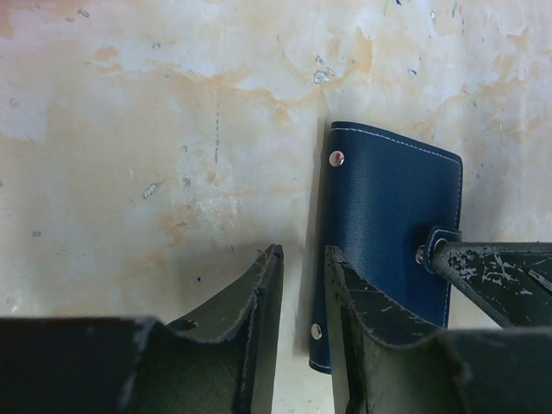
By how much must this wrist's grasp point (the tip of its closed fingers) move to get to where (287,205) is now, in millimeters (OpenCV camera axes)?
(-5, -20, 7)

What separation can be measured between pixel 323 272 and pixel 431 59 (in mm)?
129

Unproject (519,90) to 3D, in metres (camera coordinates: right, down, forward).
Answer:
(0.161, -0.077, 0.233)

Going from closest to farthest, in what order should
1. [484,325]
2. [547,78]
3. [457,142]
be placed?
[457,142], [484,325], [547,78]

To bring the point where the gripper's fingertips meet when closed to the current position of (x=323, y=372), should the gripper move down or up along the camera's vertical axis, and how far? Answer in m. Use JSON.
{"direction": "down", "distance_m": 0.051}

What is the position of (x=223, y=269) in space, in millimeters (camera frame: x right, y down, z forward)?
(-20, 24, 144)

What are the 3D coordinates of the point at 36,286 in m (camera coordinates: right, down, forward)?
(-0.072, 0.024, 0.117)

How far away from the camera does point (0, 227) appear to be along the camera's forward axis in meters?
0.112

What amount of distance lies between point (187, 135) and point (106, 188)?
0.106 ft

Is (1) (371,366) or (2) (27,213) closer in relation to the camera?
(1) (371,366)

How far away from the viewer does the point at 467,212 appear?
21.3 centimetres

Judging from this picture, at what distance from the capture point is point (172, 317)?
0.446 feet

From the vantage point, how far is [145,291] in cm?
13.1

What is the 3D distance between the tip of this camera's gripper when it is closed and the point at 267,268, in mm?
24

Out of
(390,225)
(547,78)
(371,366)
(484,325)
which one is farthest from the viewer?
(547,78)

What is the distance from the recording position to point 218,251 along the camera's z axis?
14.3 centimetres

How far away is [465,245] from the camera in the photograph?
15.2 cm

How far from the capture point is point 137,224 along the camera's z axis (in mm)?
129

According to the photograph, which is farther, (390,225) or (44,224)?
(390,225)

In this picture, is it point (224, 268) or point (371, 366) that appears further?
point (224, 268)

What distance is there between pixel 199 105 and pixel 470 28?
17.0cm

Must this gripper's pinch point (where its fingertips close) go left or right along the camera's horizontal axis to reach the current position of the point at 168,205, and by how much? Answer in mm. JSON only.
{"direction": "left", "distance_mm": 48}

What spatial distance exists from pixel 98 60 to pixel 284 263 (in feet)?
0.323

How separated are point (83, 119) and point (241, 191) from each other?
0.058 metres

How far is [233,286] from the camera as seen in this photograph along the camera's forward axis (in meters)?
0.107

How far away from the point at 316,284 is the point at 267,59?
9.5cm

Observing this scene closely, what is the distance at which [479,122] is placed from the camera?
21.5cm
